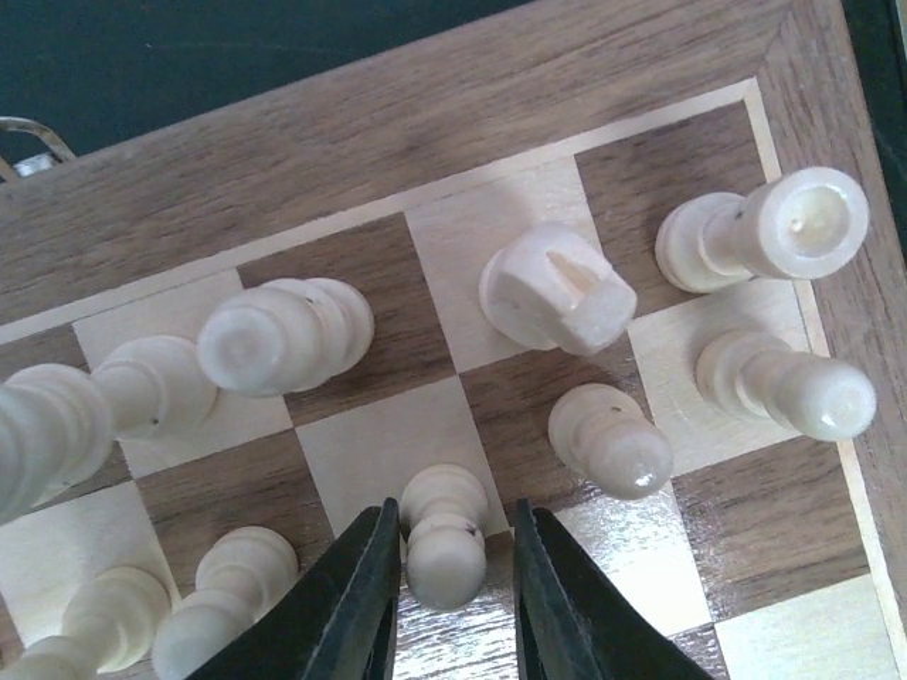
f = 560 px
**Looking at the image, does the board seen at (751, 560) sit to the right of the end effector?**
Yes

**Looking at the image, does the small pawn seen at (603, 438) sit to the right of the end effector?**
Yes

